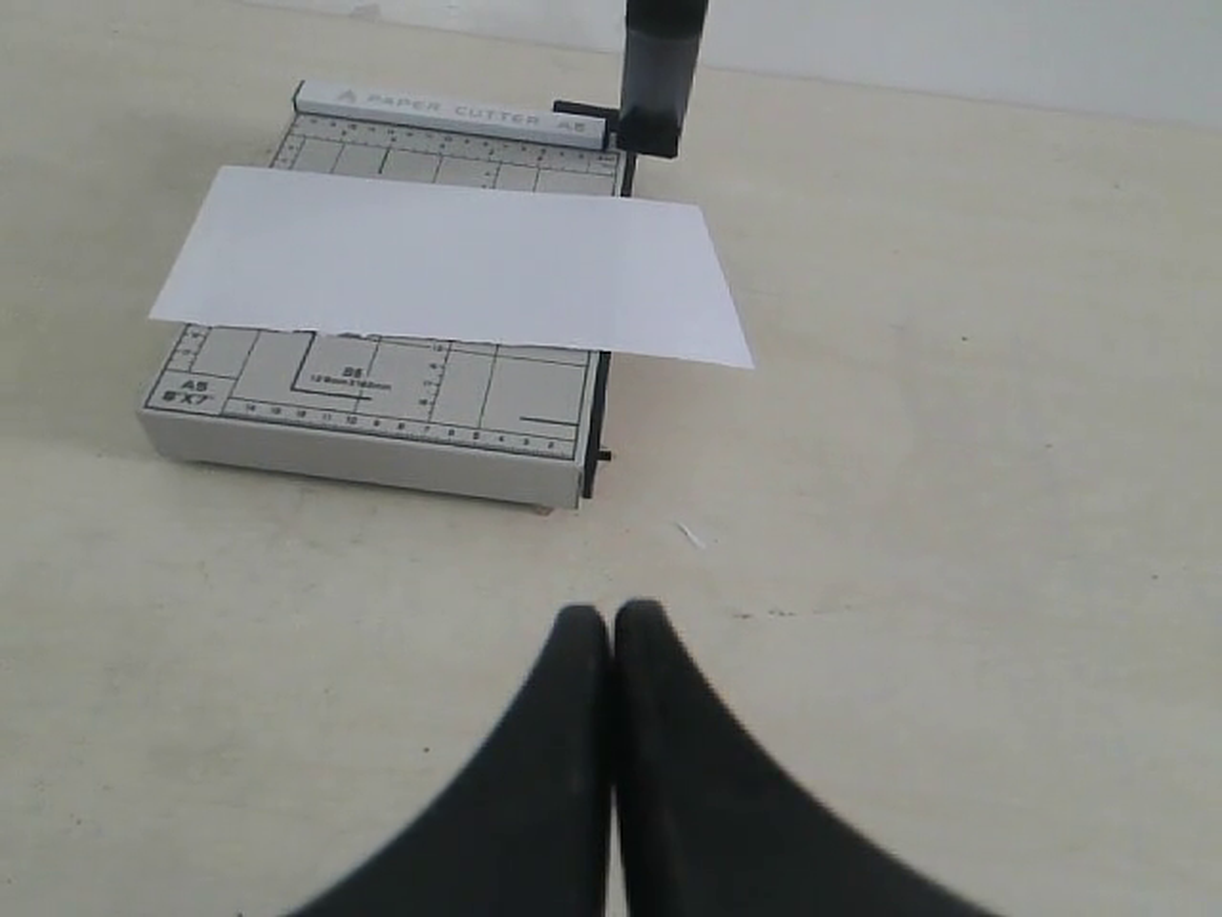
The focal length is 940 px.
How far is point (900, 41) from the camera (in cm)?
59.5
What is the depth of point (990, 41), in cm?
58.8
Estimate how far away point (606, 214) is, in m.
0.47
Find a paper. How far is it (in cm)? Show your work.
Pixel: (291, 249)
Opposite edges: (188, 242), (726, 286)
Apparent size = √((726 − 188)² + (286 − 242)²) = 540 px
Real size ≈ 24.9 cm
Distance from the camera = focal length × real size / apparent size = 940 × 24.9 / 540 = 43.3 cm
